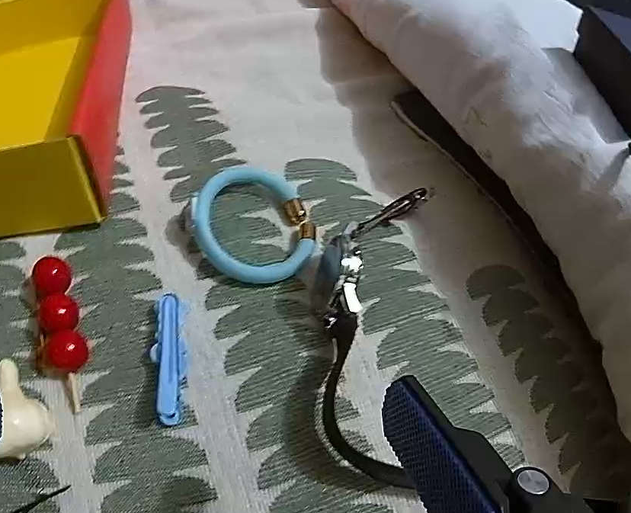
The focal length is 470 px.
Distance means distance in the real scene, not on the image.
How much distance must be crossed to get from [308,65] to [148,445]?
294mm

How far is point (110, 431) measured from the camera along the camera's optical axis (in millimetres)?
175

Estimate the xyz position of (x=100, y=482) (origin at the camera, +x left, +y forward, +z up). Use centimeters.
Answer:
(8.2, 16.2, -9.4)

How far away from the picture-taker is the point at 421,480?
95 millimetres

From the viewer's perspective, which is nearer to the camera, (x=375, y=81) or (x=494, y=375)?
(x=494, y=375)

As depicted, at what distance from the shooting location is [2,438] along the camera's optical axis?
0.138 meters

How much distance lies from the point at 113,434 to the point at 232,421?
51 mm

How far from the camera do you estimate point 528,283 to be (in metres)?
0.254

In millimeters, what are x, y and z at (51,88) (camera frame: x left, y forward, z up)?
(193, 299, 129)

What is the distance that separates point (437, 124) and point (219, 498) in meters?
0.279

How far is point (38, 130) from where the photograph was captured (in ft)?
0.868

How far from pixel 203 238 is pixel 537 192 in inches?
6.62

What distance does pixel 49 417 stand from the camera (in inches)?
6.30

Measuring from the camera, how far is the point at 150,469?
16.9cm

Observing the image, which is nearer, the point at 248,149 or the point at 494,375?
the point at 494,375

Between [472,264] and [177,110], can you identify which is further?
[177,110]

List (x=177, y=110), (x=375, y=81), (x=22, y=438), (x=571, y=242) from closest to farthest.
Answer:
(x=22, y=438) < (x=571, y=242) < (x=177, y=110) < (x=375, y=81)

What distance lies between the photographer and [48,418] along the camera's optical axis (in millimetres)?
159

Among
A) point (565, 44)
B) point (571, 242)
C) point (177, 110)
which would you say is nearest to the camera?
point (571, 242)

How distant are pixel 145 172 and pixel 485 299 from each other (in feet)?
0.658

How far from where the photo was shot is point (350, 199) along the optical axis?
26.6 centimetres

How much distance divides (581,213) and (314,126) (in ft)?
0.590

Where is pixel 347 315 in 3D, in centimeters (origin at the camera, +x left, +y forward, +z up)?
(-1.3, 19.4, -2.4)
